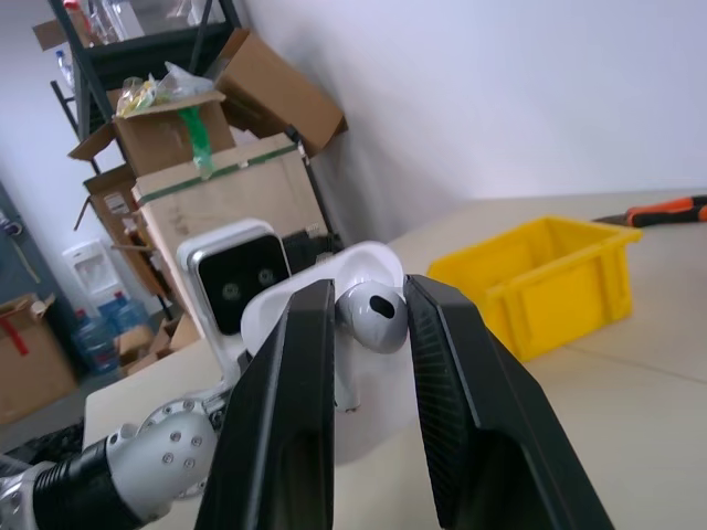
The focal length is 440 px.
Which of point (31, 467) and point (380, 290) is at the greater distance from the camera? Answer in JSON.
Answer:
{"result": "point (31, 467)"}
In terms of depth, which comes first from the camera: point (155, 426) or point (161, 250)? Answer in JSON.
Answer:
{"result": "point (155, 426)"}
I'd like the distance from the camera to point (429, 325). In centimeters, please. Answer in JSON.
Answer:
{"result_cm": 7.7}
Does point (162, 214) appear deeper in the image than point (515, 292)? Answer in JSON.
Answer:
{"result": true}
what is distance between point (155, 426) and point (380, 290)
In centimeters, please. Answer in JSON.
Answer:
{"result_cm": 20.2}
